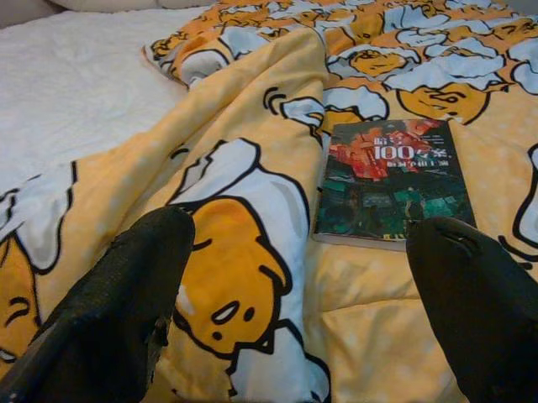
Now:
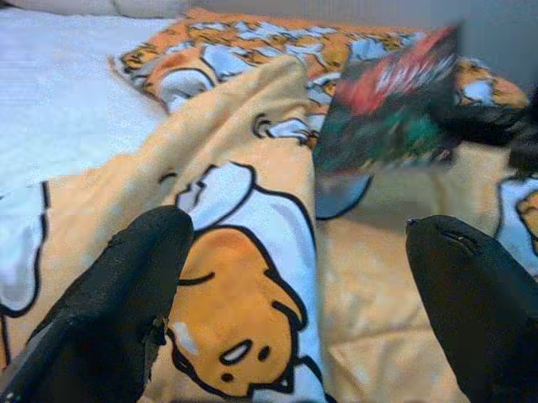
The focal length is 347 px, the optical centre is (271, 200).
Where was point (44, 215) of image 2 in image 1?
[71, 189]
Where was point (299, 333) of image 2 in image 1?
[282, 297]
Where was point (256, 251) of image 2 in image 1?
[252, 220]
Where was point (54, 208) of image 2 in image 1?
[80, 183]
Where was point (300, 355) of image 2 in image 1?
[281, 318]
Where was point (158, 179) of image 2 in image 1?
[170, 154]
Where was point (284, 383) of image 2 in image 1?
[265, 343]
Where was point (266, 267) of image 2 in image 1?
[258, 234]
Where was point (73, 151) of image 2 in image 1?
[104, 134]
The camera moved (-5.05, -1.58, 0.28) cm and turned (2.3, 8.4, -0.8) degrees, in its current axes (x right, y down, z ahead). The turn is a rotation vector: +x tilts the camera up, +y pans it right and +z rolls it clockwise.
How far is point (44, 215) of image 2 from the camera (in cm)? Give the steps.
Match in image 1: (71, 189)
Lens distortion: small
Without the rotation = (71, 189) rotated by (-2.3, -8.4, 0.8) degrees = (-3, 199)
Disparity in x = -3 − 44 = -47 px
Pixels from centre = -3 − 271 = -274 px
Depth = (focal length × move right − pixels from centre × move ahead) / disparity = (347 × (-5.05) − (-274) × 0.28) / (-47) = (-1752.35 − (-76.72)) / (-47) = -1675.63 / (-47) = 35.7 cm
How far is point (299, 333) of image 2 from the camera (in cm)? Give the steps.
Match in image 1: (282, 297)
Lens distortion: small
Without the rotation = (282, 297) rotated by (-2.3, -8.4, 0.8) degrees = (229, 313)
Disparity in x = 229 − 299 = -70 px
Pixels from centre = 229 − 271 = -42 px
Depth = (focal length × move right − pixels from centre × move ahead) / disparity = (347 × (-5.05) − (-42) × 0.28) / (-70) = (-1752.35 − (-11.76)) / (-70) = -1740.59 / (-70) = 24.9 cm
